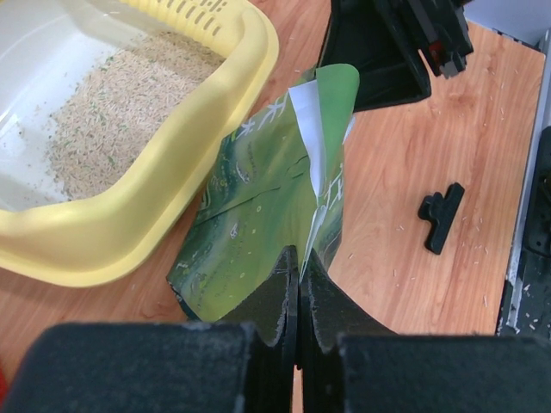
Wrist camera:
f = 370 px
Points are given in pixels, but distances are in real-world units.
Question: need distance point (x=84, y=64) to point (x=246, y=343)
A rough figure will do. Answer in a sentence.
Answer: Taking depth into account, point (x=84, y=64) and point (x=246, y=343) are 54 cm apart.

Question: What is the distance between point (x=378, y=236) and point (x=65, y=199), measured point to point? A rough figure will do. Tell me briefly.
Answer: distance from point (x=378, y=236) to point (x=65, y=199) is roughly 36 cm

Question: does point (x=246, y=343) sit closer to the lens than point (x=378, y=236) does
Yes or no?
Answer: Yes

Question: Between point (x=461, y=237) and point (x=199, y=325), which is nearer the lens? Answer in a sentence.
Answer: Of point (x=199, y=325) and point (x=461, y=237), the camera is closer to point (x=199, y=325).

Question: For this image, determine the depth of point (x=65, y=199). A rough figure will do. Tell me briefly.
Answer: From the lens, point (x=65, y=199) is about 42 cm away.

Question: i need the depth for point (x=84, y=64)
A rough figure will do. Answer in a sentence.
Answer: The distance from the camera to point (x=84, y=64) comes out to 48 cm.

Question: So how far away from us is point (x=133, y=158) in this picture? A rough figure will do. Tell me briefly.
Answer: The depth of point (x=133, y=158) is 44 cm.

